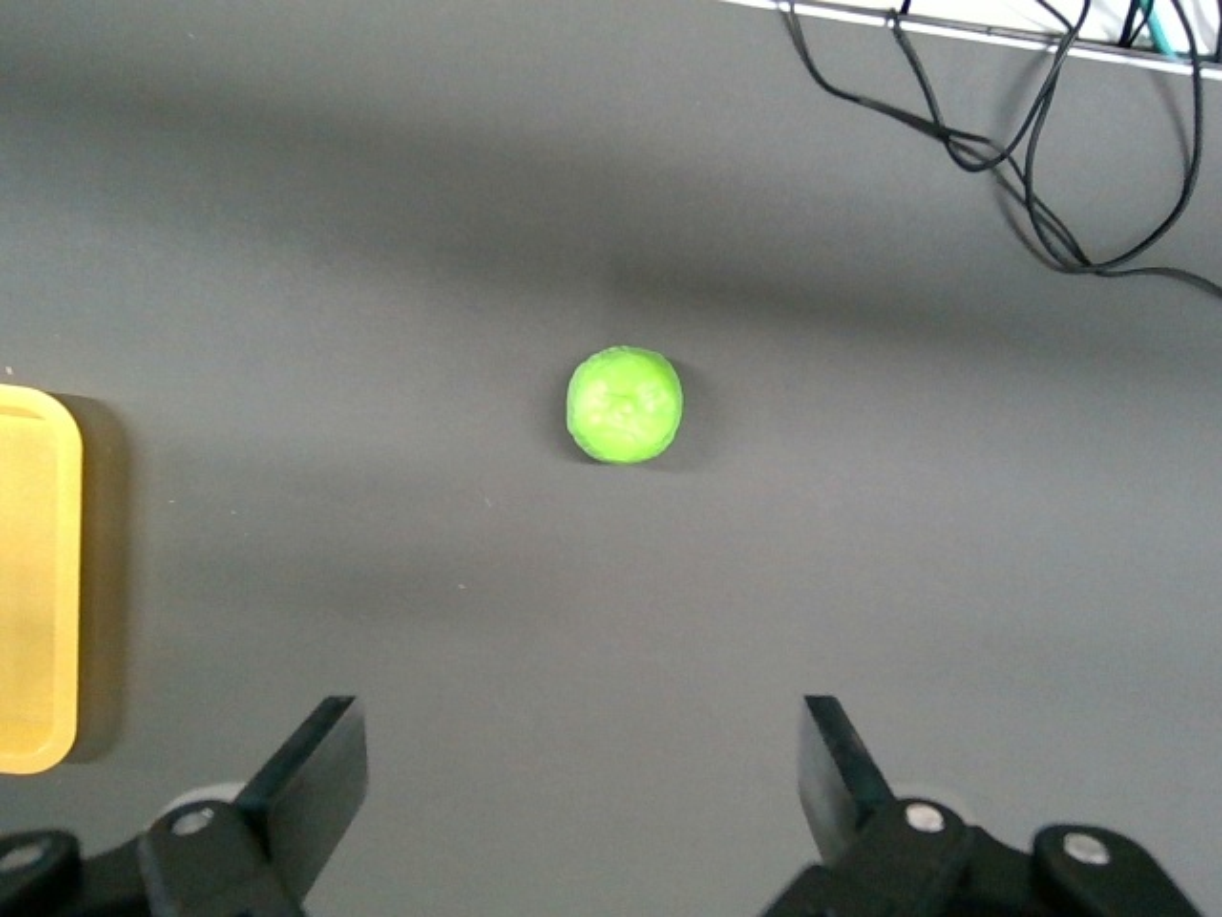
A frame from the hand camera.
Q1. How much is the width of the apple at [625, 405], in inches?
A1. My estimate is 2.7 inches.

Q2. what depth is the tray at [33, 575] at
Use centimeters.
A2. Its depth is about 50.8 centimeters.

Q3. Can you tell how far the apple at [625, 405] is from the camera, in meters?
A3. Somewhere near 0.430 meters.

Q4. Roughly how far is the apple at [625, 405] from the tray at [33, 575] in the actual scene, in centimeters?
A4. About 43.2 centimeters.

